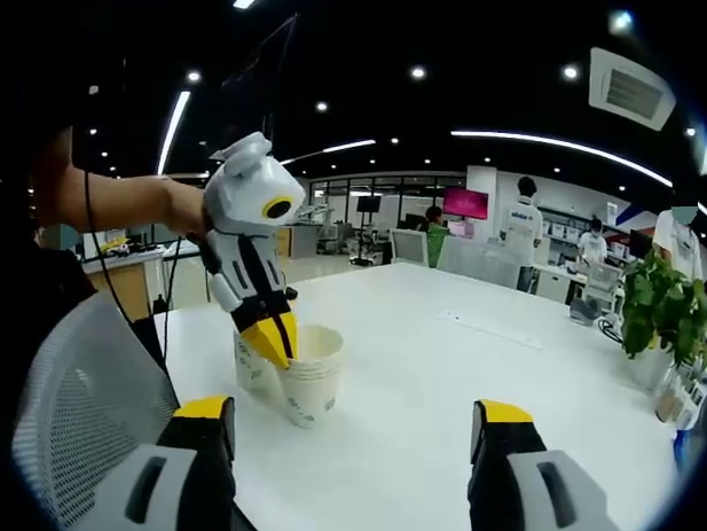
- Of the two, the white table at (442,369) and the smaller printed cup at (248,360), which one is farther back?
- I think the white table.
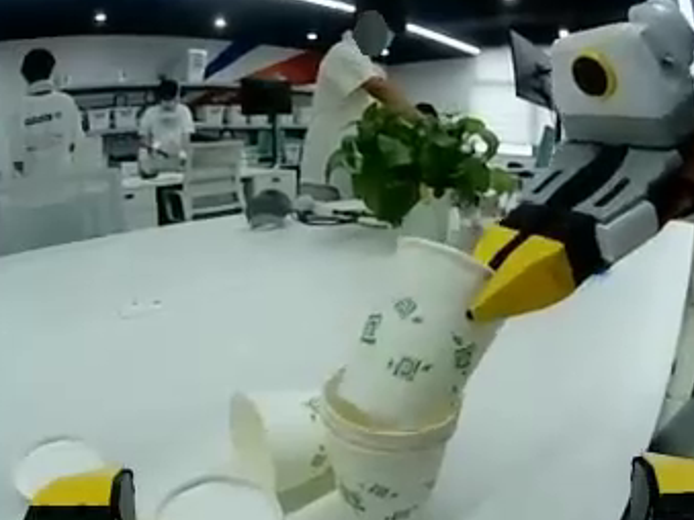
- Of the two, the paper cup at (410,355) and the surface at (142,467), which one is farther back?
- I think the surface at (142,467).
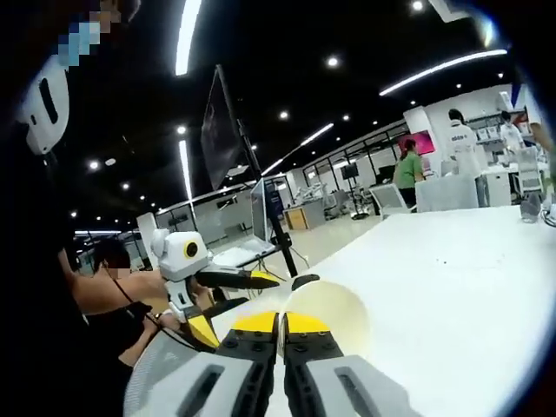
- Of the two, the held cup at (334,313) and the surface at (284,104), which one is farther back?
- I think the surface at (284,104).
